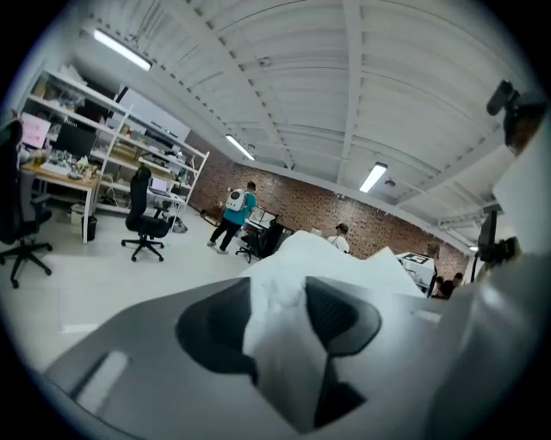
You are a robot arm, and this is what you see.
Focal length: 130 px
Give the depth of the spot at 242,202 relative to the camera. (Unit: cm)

The camera is 221 cm from the spot at 242,202.

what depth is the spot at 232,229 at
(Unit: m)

It's about 2.22 m away.

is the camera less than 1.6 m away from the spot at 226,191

no

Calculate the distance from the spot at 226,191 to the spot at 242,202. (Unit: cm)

approx 183 cm

